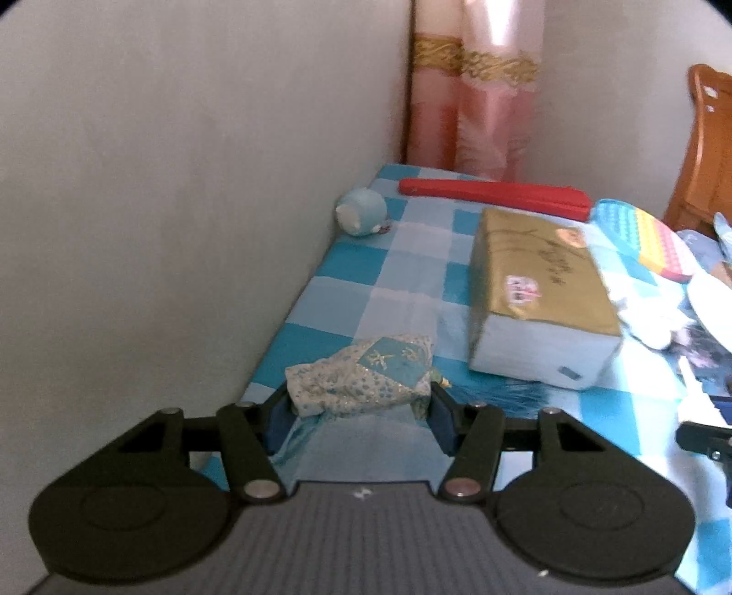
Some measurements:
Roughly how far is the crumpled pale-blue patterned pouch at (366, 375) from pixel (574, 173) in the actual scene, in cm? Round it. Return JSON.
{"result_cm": 121}
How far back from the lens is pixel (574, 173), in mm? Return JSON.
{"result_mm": 956}
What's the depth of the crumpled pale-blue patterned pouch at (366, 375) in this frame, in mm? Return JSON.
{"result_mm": 137}
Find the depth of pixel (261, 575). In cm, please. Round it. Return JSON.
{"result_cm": 4}
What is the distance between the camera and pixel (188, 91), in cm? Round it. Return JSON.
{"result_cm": 10}
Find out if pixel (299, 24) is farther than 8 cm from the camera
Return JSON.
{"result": true}
